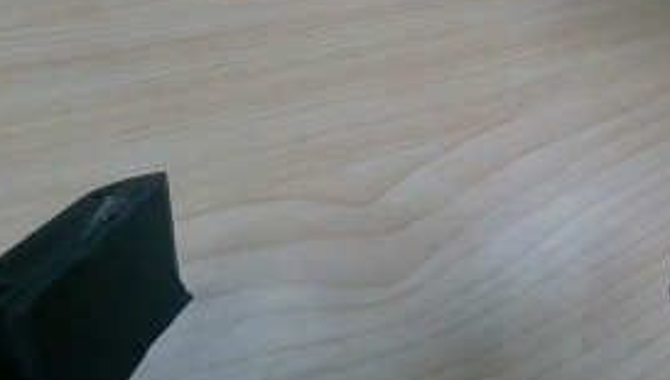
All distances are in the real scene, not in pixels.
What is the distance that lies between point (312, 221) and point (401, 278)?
29 mm

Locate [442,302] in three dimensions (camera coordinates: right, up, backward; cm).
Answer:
(2.8, -2.9, -13.4)

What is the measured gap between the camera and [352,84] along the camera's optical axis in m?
0.18

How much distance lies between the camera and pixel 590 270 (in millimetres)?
138

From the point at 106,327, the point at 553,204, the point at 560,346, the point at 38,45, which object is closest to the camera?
the point at 106,327

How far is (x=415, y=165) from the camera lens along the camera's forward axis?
0.520 feet

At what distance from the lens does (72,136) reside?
0.17 metres

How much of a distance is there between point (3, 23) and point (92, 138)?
0.07 meters

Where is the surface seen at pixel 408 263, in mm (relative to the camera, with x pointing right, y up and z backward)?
(20, -19, -141)

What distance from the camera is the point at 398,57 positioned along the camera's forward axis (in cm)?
18.5

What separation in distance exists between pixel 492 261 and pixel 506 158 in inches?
1.43

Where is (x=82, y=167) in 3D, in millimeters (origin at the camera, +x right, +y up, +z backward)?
(-73, 7, -160)

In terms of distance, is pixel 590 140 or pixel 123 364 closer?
pixel 123 364

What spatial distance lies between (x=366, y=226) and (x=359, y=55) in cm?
6.9

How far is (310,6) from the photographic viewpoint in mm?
202

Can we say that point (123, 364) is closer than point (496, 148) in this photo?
Yes

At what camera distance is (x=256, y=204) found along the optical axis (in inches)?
5.98

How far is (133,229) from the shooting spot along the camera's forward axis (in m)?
0.08

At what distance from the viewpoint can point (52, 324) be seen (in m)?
0.07

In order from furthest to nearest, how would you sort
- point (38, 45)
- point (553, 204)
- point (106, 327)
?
point (38, 45), point (553, 204), point (106, 327)

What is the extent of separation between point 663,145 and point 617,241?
0.04 m
